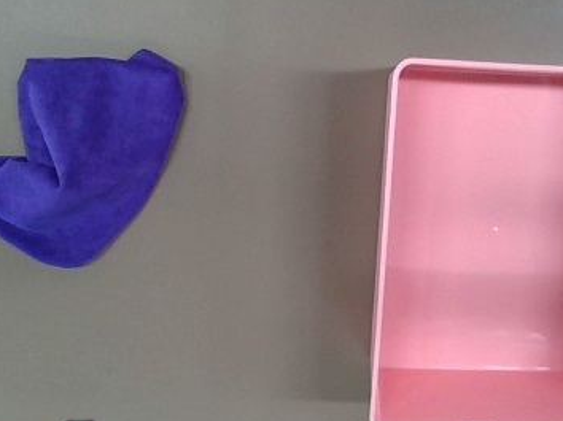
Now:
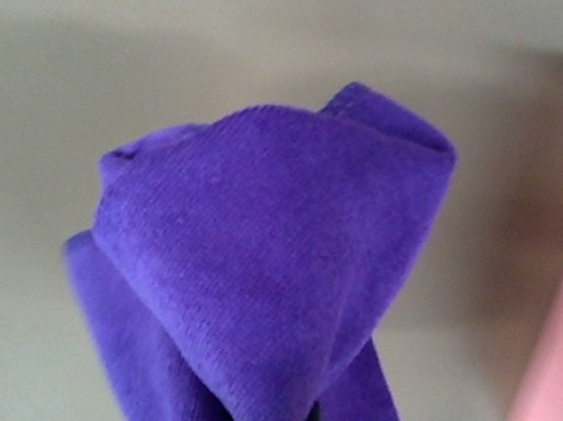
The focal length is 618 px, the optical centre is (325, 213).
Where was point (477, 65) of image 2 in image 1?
[281, 83]
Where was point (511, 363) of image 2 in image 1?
[354, 293]
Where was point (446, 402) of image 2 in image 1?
[315, 330]
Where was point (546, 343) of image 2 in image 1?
[374, 275]
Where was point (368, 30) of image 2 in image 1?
[215, 68]
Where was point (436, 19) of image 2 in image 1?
[252, 59]
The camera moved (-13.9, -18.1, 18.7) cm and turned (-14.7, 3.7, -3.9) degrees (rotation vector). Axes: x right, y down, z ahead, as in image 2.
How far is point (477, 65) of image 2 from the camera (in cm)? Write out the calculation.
Same point in image 1: (281, 83)
Lens distortion: small
Corrected for the turn = (281, 83) rotated by (14.7, -3.7, 3.9) degrees = (250, -102)
Shift in x = 250 - 477 = -227 px
Pixels from centre = 250 - 325 = -75 px
Depth = (focal length * move right - pixels from centre * move ahead) / shift = (618 * (-13.9) - (-75) * 18.7) / (-227) = (-8590.2 - (-1402.5)) / (-227) = -7187.7 / (-227) = 31.7 cm
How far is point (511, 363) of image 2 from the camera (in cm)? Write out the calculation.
Same point in image 1: (354, 293)
Lens distortion: small
Corrected for the turn = (354, 293) rotated by (14.7, -3.7, 3.9) degrees = (314, 134)
Shift in y = 134 - 363 = -229 px
Pixels from centre = 134 - 213 = -79 px
Depth = (focal length * move down - pixels from centre * move ahead) / shift = (618 * (-18.1) - (-79) * 18.7) / (-229) = (-11185.8 - (-1477.3)) / (-229) = -9708.5 / (-229) = 42.4 cm
